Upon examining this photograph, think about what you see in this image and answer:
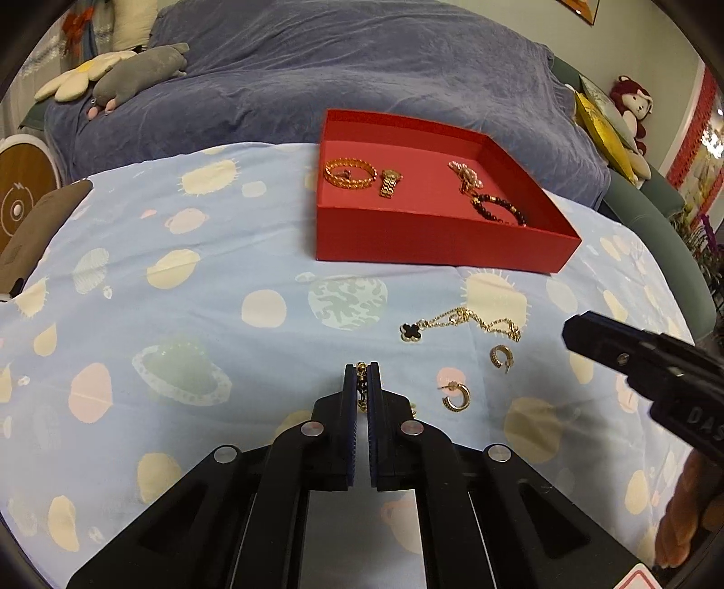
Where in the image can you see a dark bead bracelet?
(498, 210)

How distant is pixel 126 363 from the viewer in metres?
0.129

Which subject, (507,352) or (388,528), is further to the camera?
(507,352)

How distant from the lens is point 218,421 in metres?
0.127

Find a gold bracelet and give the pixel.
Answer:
(351,172)

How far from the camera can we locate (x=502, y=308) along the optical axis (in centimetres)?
20.5

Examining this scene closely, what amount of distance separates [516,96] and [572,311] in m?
1.164

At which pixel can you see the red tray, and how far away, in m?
[435,240], 0.196 m

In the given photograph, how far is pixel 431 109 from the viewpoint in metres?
0.629

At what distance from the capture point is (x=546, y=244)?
0.666ft

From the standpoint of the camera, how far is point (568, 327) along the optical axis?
113mm

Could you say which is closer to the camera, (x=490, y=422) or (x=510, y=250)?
(x=490, y=422)

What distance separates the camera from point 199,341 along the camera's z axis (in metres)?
0.150

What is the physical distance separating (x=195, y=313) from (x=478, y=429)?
192 millimetres

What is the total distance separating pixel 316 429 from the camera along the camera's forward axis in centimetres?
7.8

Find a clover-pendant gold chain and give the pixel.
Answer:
(457,321)

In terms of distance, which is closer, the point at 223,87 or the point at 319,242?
the point at 319,242

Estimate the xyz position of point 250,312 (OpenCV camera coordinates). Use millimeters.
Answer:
(-71, 5, 168)

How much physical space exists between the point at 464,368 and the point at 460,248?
9.1 centimetres

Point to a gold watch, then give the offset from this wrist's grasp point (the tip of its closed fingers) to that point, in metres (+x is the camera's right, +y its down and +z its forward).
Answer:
(389, 181), offset (0.027, -0.159, 0.134)

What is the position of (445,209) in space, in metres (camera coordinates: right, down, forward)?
(0.085, -0.099, 0.272)

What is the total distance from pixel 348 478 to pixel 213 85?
94.4 centimetres
